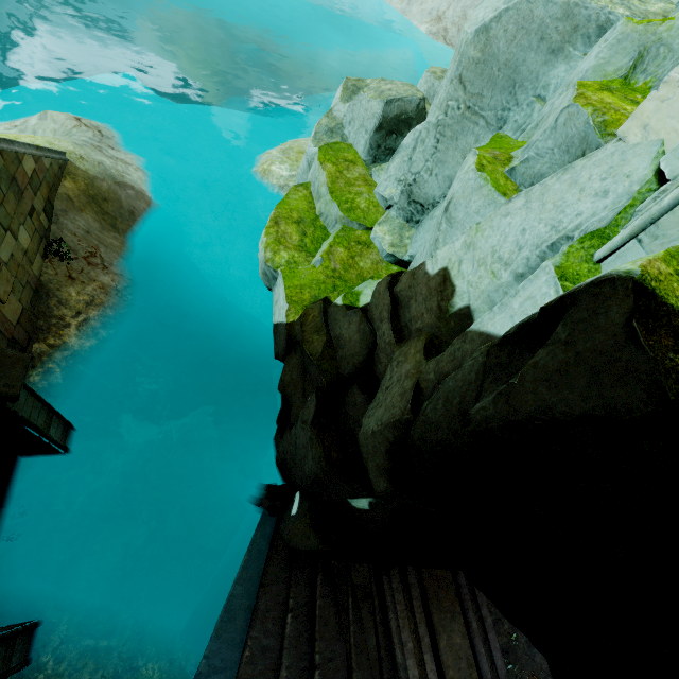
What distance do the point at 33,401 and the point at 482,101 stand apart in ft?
31.8

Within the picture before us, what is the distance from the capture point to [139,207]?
34.8 feet

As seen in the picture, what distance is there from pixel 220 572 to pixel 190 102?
33140 mm

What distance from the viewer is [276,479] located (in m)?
8.49

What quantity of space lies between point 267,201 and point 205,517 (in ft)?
36.0

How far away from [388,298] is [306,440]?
2695 mm

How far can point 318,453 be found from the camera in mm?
5281

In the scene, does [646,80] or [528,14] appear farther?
[528,14]

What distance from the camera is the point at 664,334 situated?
1183mm

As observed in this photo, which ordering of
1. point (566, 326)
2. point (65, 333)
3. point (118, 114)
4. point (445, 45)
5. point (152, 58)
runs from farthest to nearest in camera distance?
point (445, 45)
point (152, 58)
point (118, 114)
point (65, 333)
point (566, 326)

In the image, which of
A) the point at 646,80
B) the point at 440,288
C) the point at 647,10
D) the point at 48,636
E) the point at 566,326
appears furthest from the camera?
the point at 48,636

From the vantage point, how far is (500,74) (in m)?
6.08

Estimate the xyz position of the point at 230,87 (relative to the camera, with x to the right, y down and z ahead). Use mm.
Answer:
(-8638, -20016, 26969)

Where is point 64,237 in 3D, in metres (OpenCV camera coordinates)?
(-6.97, -2.59, 8.59)

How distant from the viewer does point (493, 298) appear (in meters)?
3.54

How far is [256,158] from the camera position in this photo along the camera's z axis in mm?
14070

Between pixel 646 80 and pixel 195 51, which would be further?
pixel 195 51

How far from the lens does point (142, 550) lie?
7.00 m

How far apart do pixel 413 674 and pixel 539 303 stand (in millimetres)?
6273

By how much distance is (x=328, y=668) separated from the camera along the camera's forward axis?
5.84 m

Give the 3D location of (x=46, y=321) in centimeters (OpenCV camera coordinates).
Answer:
(-686, -41, 794)

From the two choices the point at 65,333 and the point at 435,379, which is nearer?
the point at 435,379

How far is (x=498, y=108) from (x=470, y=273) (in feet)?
15.3
